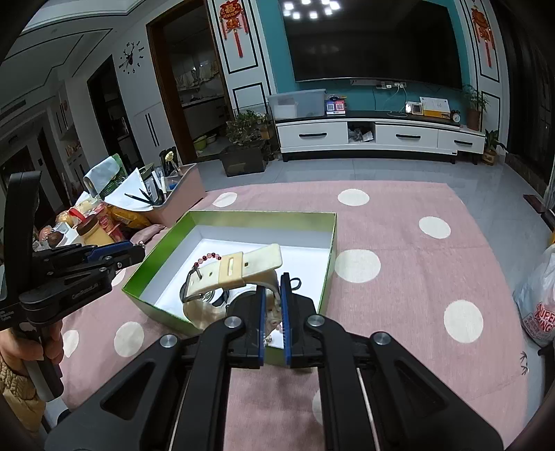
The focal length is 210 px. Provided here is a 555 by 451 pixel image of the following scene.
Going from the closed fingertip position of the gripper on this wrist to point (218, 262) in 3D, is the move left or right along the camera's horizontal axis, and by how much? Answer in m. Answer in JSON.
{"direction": "left", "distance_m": 0.033}

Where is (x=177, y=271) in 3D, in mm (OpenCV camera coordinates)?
(-181, 87, 365)

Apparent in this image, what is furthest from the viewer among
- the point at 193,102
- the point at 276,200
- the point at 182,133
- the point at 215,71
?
the point at 215,71

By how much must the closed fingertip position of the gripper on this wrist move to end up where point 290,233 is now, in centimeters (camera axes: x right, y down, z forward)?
(2.5, -2.3, 21.8)

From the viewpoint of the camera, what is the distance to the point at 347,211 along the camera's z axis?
1.384ft

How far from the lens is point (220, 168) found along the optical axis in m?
2.178

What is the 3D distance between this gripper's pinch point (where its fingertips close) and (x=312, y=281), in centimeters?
18.3

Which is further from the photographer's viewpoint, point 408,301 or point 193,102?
point 193,102

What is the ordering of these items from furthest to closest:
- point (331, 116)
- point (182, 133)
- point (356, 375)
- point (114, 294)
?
point (182, 133), point (331, 116), point (114, 294), point (356, 375)

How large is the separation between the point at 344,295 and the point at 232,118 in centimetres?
221.1

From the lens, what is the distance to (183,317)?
0.281 m

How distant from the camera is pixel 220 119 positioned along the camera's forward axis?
11.224 ft

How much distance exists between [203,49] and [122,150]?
2423 millimetres

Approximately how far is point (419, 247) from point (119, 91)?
359.2 cm

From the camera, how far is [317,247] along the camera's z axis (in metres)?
0.348

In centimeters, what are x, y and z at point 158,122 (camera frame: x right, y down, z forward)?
(-150.2, -132.9, 224.3)

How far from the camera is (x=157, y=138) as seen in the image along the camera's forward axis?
7.875 ft

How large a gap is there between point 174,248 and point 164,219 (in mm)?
176

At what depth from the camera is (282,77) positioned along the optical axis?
166.9cm

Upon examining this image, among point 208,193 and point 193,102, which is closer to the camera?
point 208,193

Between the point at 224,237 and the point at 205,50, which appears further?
the point at 205,50

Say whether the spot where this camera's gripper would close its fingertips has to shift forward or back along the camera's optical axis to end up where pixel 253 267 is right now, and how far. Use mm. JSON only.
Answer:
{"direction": "back", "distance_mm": 21}

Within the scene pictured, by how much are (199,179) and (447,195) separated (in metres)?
0.668

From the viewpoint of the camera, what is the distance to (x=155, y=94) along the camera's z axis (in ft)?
6.543

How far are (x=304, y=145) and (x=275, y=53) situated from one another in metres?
0.980

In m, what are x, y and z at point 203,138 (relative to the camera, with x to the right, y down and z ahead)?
(-1.126, -1.365, 3.059)

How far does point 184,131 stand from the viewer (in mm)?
2473
